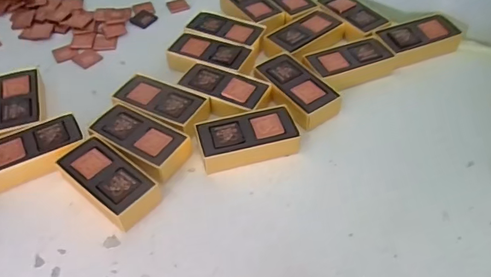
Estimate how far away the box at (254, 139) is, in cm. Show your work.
Edges: (200, 151), (298, 128)
True size ≈ 11.8 cm
Size in pixels = √((298 − 200)² + (151 − 128)²) = 101 px
Focal length ≈ 440 px
Distance from the camera = focal length × true size / size in pixels = 440 × 11.8 / 101 = 51.4 cm
